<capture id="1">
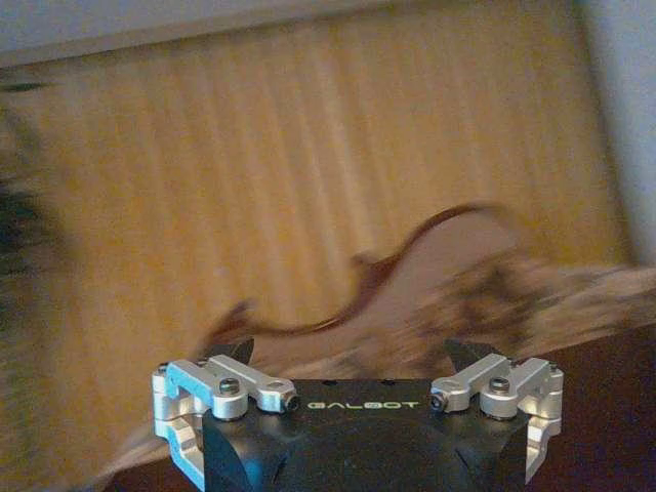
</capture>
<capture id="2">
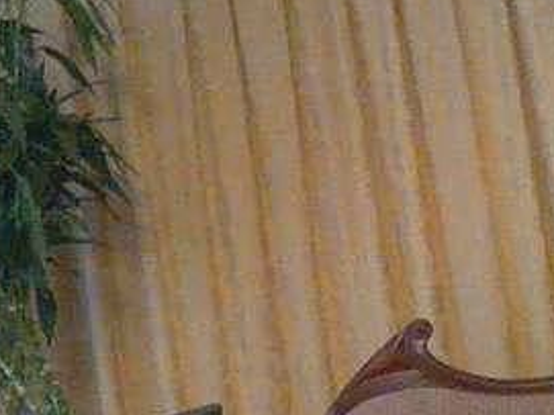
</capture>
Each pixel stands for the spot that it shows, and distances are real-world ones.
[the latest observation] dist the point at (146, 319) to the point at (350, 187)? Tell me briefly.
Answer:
Roughly 2.6 ft.
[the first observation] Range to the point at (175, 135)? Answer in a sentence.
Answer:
I'd say 5.8 ft.
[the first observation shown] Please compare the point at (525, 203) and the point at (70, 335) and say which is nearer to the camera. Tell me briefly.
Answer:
The point at (70, 335), it seems.
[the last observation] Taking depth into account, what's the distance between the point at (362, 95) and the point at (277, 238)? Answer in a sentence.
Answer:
It comes to 1.7 ft.
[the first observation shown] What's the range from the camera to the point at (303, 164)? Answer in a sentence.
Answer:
The depth is 6.0 ft.
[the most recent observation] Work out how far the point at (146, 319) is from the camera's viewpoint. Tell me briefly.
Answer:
8.7 ft or so.
